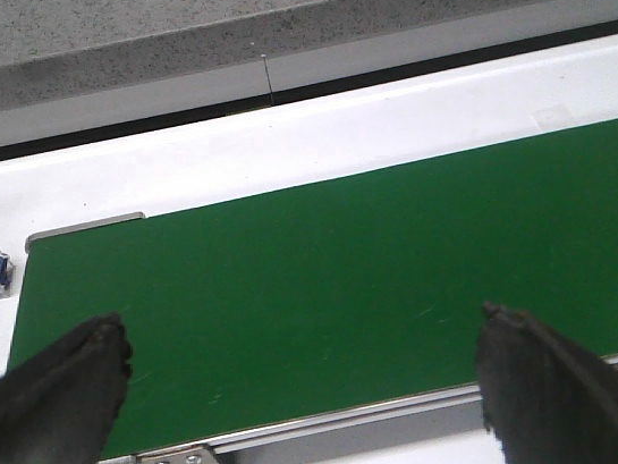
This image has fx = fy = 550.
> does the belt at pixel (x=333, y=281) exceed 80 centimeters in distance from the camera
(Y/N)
N
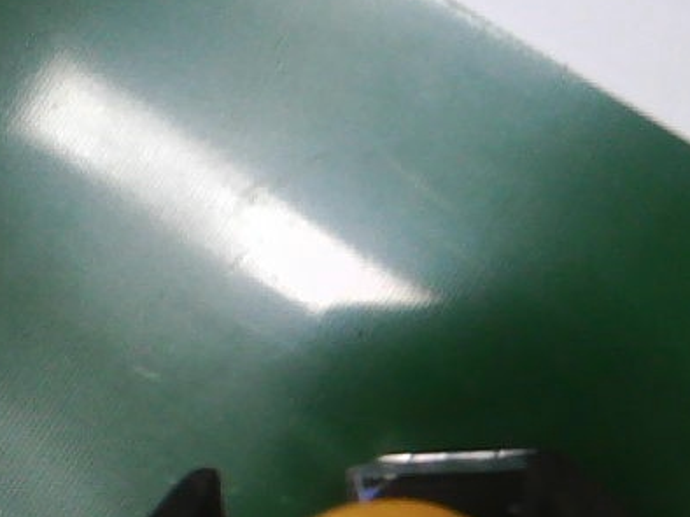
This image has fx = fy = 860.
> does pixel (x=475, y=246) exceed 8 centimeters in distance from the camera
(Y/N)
Y
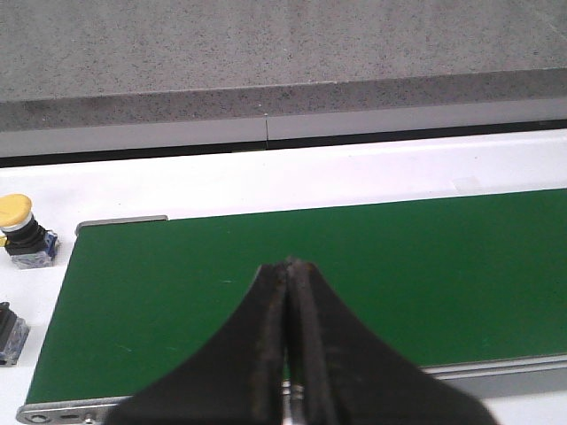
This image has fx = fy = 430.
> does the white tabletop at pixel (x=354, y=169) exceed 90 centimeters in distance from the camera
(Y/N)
N
